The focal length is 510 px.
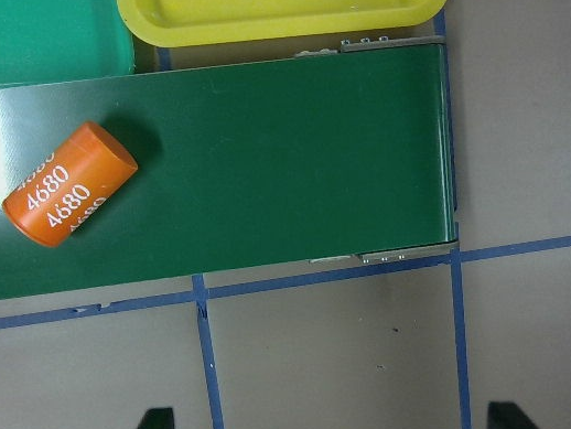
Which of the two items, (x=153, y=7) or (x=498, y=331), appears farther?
(x=498, y=331)

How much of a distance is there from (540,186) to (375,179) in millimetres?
186

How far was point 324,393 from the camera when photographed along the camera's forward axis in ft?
1.570

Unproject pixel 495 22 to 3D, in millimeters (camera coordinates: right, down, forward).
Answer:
(182, -167, 449)

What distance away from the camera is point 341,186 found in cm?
38.7

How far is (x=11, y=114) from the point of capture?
365 mm

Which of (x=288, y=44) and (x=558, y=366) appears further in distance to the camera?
(x=558, y=366)

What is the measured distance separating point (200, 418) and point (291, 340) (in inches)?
4.44

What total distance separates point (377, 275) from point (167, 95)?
24.1cm

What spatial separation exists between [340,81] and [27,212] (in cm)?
23.7

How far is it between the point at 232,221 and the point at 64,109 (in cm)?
14.2

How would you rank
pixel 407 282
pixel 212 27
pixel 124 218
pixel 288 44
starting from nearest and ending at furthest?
pixel 124 218 < pixel 212 27 < pixel 288 44 < pixel 407 282

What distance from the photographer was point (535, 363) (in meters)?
0.493

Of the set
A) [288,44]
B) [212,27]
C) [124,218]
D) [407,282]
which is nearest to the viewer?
[124,218]

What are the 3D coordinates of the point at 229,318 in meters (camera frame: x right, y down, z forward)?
(-0.050, 0.094, 0.462)

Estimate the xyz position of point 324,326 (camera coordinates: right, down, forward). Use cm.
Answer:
(3.6, 10.4, 47.0)

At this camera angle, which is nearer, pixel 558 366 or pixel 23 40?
pixel 23 40

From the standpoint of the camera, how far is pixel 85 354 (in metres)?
0.456

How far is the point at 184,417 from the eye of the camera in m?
0.471

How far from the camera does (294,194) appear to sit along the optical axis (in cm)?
38.5

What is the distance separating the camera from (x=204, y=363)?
0.466m

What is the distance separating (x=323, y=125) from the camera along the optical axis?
0.381 metres

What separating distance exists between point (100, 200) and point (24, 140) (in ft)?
0.234
